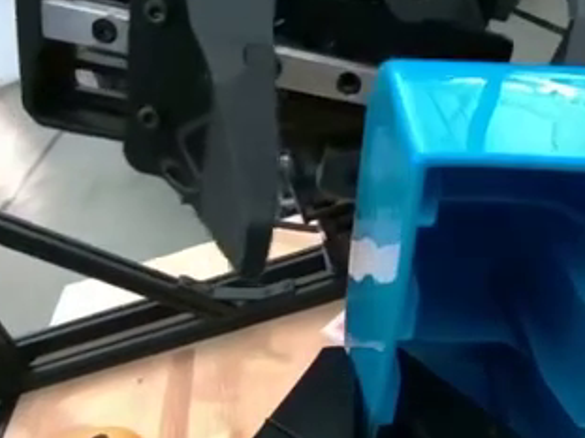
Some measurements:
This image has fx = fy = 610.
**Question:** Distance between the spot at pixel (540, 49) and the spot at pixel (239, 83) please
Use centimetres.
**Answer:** 356.3 centimetres

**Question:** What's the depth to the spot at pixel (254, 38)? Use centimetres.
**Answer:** 12.3 centimetres

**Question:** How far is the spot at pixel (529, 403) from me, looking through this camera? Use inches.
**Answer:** 4.2 inches

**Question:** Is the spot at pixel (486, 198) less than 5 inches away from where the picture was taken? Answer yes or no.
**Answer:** Yes

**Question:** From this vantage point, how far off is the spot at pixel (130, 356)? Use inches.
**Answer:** 22.7 inches

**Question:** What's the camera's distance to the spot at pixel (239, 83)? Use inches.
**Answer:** 4.4 inches

